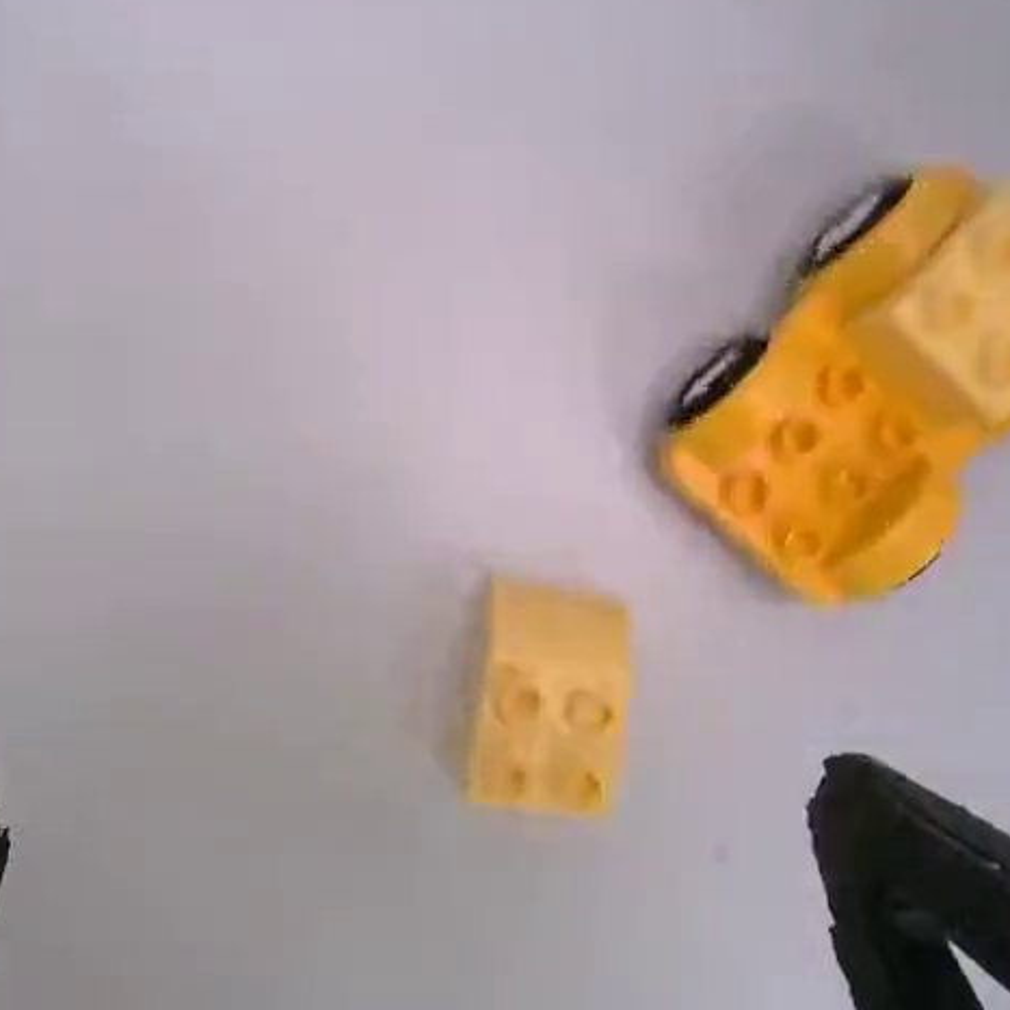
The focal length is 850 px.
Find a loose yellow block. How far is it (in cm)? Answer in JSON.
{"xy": [550, 695], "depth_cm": 18.0}
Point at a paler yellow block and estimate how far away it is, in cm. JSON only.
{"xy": [989, 308], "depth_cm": 16.6}
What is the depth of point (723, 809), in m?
0.20
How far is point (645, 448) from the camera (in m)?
0.20
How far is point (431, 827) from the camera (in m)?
0.20
